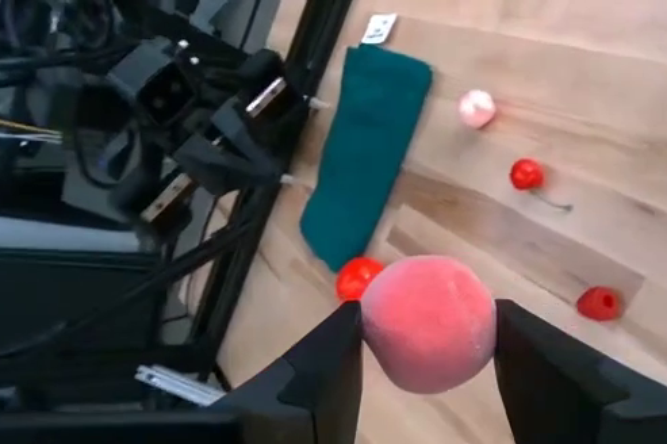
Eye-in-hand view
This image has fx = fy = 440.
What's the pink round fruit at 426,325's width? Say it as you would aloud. three centimetres
